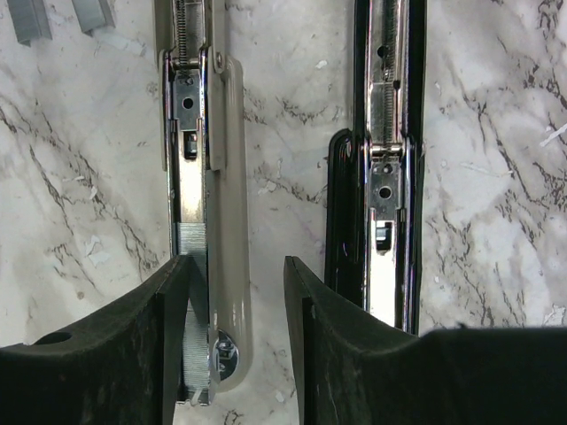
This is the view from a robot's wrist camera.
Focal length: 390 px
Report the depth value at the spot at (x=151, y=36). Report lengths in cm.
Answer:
~16.6 centimetres
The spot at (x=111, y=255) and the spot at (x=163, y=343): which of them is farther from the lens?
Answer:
The spot at (x=111, y=255)
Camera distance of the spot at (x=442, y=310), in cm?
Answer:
~17.2 centimetres
